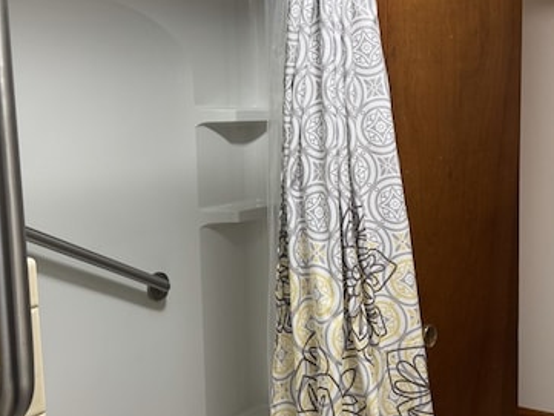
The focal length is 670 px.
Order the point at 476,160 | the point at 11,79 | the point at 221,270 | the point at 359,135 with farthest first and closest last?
the point at 221,270 > the point at 476,160 > the point at 359,135 > the point at 11,79

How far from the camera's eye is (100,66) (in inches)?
67.2

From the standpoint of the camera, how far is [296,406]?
132 cm

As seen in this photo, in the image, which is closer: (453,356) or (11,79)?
(11,79)

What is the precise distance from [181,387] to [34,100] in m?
0.96

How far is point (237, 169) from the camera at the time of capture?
6.97 ft

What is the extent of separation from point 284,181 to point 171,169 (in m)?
0.70

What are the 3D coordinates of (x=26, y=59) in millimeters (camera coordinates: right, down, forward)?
(-581, -346, 1546)

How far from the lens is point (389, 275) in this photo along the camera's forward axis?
124 centimetres

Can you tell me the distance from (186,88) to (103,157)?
14.2 inches

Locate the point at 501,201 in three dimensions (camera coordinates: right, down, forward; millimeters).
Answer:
(534, -15, 1588)

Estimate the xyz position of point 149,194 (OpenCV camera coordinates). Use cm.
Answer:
(-36, -4, 187)

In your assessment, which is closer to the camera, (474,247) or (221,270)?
(474,247)

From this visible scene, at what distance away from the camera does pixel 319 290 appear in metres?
1.25

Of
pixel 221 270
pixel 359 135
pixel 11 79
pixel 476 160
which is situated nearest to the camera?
pixel 11 79

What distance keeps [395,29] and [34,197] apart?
3.06 feet

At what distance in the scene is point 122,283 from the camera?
1.82 meters

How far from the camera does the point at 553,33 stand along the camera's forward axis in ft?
8.15

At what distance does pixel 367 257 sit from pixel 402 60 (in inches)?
14.9

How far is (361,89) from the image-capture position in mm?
1228

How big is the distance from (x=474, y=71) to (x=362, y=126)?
37cm

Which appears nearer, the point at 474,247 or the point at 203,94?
the point at 474,247

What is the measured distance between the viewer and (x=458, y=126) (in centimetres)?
140
